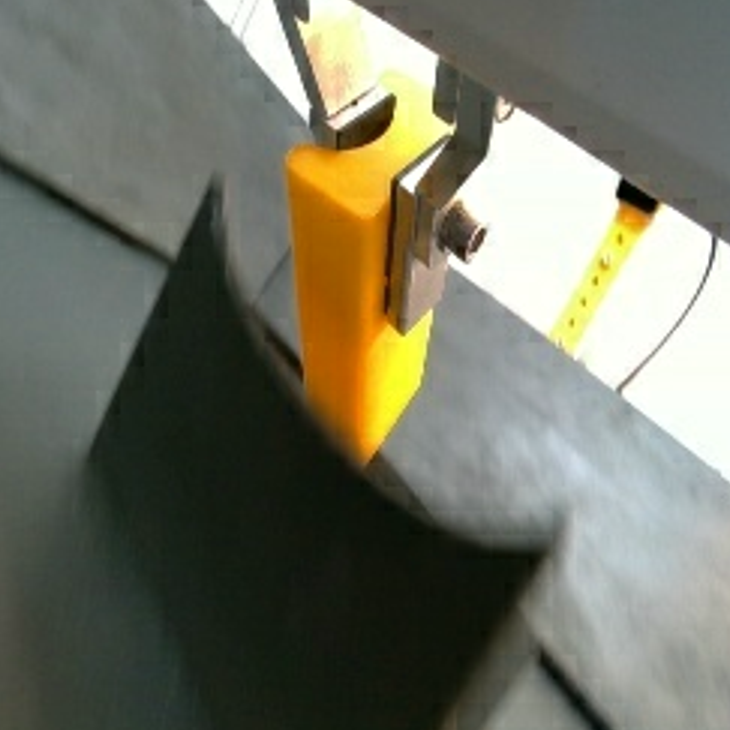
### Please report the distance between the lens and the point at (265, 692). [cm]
10.0

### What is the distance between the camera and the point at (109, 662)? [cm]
9.8

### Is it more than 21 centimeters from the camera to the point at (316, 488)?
no

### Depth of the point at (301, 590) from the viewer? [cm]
10.0

